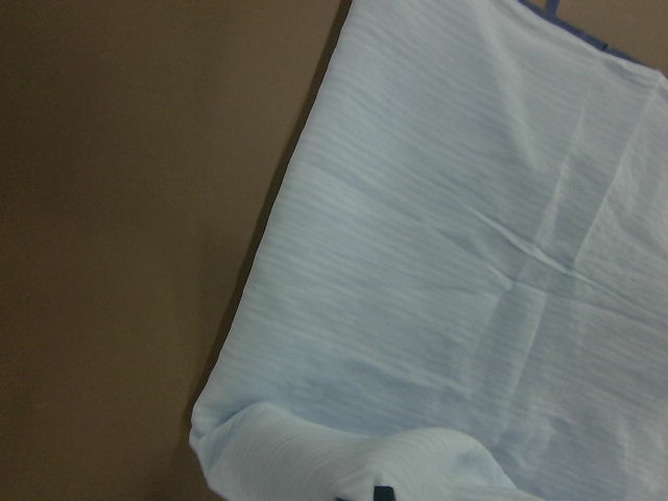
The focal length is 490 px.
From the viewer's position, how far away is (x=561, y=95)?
1.120ft

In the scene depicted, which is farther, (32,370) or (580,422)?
(580,422)

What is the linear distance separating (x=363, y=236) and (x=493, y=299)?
0.342 ft

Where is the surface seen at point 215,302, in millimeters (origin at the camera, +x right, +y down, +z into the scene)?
(-71, 29, 292)

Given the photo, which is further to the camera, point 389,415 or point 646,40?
point 646,40

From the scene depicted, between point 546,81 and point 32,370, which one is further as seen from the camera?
point 546,81

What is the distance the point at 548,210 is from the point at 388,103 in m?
0.137

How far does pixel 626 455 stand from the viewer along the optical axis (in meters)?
0.370

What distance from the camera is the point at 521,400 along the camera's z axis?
344mm

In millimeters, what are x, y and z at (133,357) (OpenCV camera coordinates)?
(-117, 60, 281)

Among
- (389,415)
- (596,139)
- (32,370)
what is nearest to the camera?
(32,370)

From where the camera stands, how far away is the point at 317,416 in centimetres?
30.5

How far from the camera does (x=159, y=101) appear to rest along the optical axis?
27.9cm

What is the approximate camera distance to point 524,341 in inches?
13.49

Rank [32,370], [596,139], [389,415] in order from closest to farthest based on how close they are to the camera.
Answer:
[32,370], [389,415], [596,139]

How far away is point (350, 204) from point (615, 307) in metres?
0.219

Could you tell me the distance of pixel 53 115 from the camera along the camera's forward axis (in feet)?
0.872

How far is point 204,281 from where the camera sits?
0.290 meters

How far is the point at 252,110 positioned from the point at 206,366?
15.7 cm

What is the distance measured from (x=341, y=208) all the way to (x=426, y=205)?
0.058 m

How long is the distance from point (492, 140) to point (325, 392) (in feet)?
0.661

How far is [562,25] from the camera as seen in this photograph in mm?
339

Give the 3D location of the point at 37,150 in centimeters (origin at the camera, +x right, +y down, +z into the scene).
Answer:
(-16.3, -5.6, 26.5)
